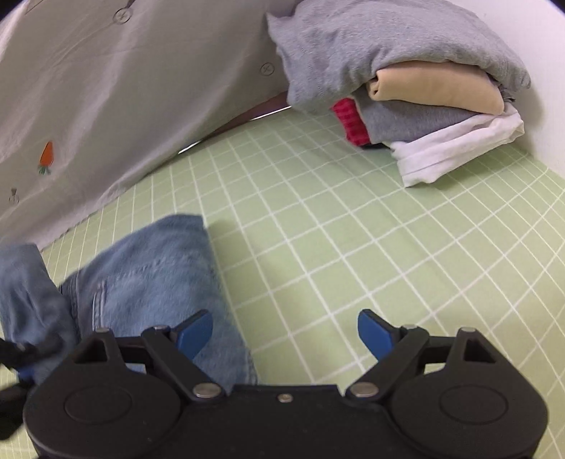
[request] The point at (132,427) further away than the point at (458,245)?
[reply] no
[request] Is the point at (73,123) more than 180 mm from where the picture was taken?
[reply] yes
[request] Let me know whether the point at (277,356) is farther from the camera than 400 mm.
[reply] no
[request] depth of the point at (116,93)
Tell me briefly.
[reply] 325 mm or so.
[request] Less than 500 mm from the camera: is that where the point at (378,259) is?
[reply] yes
